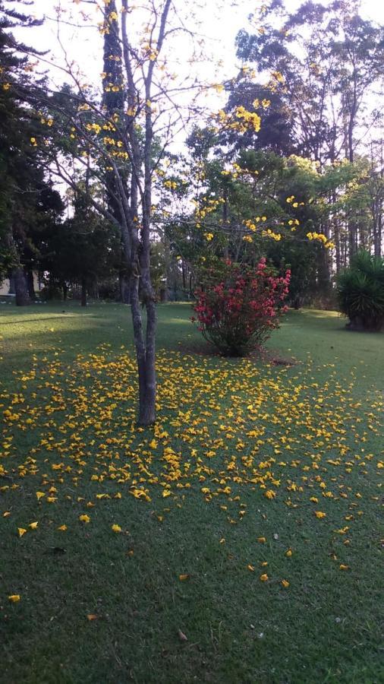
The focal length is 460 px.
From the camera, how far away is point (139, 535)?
2756mm

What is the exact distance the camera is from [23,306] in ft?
49.0

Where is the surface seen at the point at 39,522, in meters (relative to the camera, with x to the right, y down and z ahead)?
(-0.92, 1.08, 2.79)

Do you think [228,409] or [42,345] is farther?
[42,345]

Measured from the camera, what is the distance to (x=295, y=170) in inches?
685

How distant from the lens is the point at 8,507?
293cm

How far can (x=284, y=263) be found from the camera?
17.5 m

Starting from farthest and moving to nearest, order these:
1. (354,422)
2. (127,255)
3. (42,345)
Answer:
(42,345) > (354,422) > (127,255)

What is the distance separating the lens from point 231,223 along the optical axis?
471 cm

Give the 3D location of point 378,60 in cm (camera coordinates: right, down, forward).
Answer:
(906, -1367, 2259)

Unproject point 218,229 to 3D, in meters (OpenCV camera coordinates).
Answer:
(0.25, -1.06, 4.38)

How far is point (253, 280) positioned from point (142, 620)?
588 centimetres

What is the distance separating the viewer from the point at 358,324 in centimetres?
1270

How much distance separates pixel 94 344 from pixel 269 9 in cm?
493

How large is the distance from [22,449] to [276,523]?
2.05 metres

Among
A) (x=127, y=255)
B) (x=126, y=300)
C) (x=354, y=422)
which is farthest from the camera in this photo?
(x=126, y=300)

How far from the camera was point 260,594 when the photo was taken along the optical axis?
233cm

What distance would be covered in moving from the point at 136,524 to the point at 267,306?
4992mm

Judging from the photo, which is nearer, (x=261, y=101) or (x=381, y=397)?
(x=261, y=101)

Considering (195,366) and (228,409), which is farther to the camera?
(195,366)

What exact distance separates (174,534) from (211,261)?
225 inches

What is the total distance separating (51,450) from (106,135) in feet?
11.0

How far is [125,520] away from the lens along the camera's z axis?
290 cm
